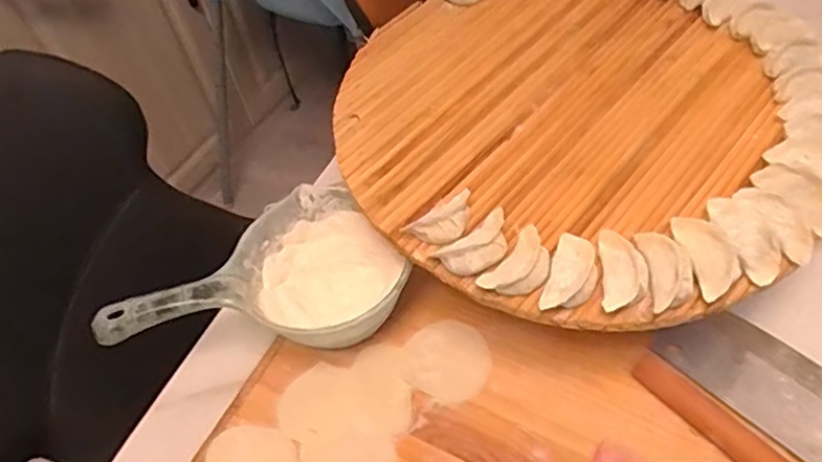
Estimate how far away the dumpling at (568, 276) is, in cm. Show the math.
Edges: (570, 233), (547, 310)
Physical size ≈ 6.0 cm
Size in pixels = sqrt((570 - 547)^2 + (310 - 233)^2) = 80 px
Focal length ≈ 620 px
Distance = focal length * physical size / size in pixels = 620 * 6.0 / 80 = 46.5 cm
